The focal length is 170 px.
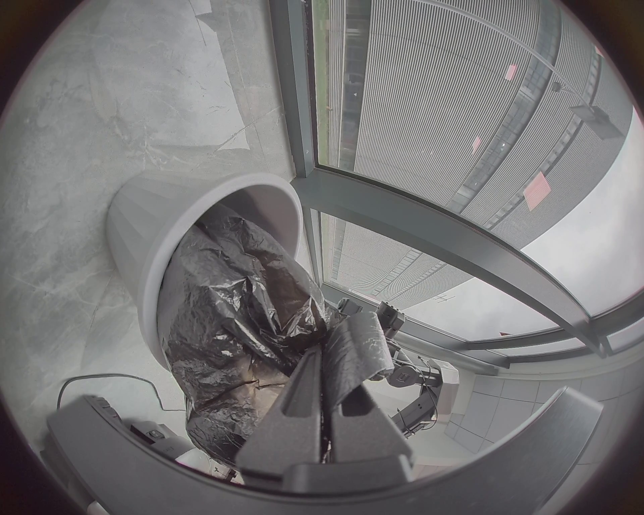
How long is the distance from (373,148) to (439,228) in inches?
13.36

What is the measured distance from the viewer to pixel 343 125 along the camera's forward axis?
454 mm

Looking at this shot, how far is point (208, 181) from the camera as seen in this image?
0.303 meters

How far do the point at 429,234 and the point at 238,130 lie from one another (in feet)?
1.953

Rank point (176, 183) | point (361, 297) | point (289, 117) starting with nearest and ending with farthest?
point (176, 183), point (289, 117), point (361, 297)

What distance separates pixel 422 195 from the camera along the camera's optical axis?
0.543 m

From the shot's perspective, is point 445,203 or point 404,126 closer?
point 404,126

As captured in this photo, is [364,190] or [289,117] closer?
[289,117]

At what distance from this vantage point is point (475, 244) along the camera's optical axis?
1.578 ft

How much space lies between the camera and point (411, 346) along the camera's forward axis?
191.2cm

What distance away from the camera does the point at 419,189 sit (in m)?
0.528

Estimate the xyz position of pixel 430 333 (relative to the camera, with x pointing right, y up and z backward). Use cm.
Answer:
(122.2, -84.9, -167.0)

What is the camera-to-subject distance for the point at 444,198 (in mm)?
504

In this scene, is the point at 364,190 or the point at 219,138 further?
the point at 364,190

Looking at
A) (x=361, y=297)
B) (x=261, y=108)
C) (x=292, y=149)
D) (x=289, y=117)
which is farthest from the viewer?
(x=361, y=297)

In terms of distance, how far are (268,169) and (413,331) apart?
2.083m

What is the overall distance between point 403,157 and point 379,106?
0.170 meters

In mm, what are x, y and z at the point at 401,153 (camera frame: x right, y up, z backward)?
(246, 322, -453)

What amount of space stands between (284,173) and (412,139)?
0.414 meters

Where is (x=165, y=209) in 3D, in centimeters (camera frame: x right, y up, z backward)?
(-27.5, 8.6, -23.5)

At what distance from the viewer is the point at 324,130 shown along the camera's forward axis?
0.490 m

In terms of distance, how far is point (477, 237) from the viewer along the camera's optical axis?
0.491m

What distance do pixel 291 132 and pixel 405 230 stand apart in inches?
18.15
